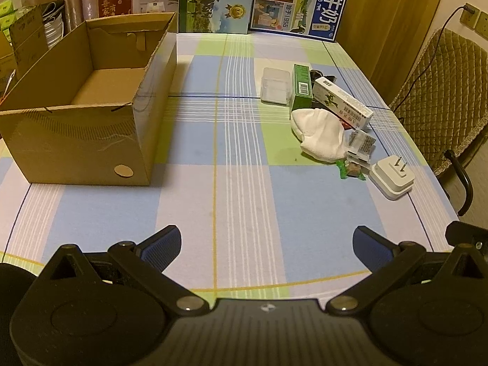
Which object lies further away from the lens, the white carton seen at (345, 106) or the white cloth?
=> white carton
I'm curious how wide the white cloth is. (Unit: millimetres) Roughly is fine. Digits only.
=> 79
